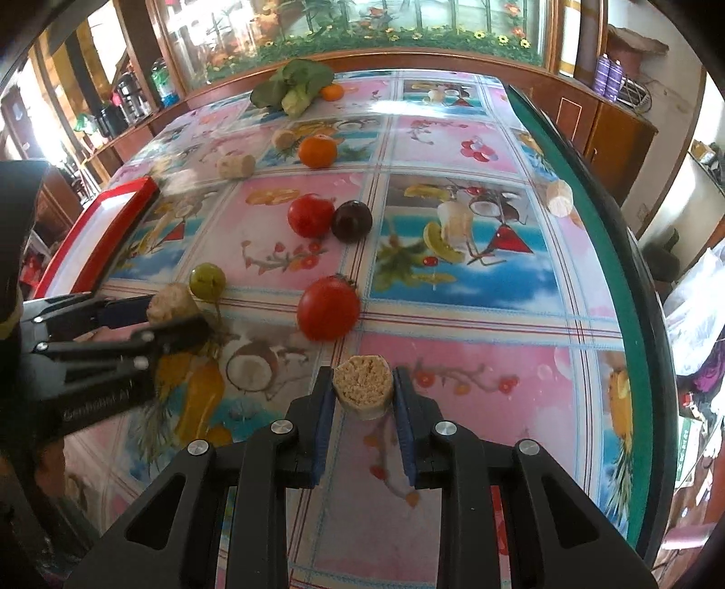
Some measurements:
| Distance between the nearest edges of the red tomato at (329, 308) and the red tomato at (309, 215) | 54 mm |
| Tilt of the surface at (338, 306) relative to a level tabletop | 39° |
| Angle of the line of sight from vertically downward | 33° |
